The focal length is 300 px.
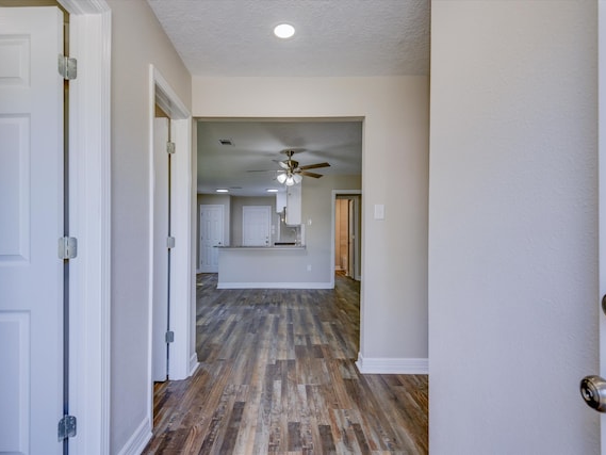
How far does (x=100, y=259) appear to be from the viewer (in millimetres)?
1258

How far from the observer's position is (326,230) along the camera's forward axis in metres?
6.65

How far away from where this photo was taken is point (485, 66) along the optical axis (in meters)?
0.97

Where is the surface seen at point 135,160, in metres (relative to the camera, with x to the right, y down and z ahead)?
(-0.89, -0.36, 1.59)

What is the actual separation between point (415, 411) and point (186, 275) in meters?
1.91

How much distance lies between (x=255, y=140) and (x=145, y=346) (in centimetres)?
299

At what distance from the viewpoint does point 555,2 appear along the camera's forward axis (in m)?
0.73

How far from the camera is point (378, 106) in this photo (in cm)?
261

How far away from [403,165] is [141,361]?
93.0 inches

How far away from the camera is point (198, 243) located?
8973 millimetres

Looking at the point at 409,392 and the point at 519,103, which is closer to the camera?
the point at 519,103

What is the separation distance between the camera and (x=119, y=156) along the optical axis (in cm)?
142

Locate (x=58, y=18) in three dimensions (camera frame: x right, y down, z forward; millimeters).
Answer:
(-1002, -854, 1215)

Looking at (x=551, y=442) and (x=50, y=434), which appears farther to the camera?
(x=50, y=434)

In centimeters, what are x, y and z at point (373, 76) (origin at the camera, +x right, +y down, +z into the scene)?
(59, -127, 258)

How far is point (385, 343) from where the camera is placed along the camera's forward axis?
2.62 metres

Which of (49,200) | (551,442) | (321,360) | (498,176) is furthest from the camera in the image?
(321,360)

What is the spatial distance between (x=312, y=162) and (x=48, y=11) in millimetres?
4390

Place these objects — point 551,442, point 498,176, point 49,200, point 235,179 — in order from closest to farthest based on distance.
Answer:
point 551,442, point 498,176, point 49,200, point 235,179

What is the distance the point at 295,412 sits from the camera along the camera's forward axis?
198 cm

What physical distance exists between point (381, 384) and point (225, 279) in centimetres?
465

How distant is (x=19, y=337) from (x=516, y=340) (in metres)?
1.75
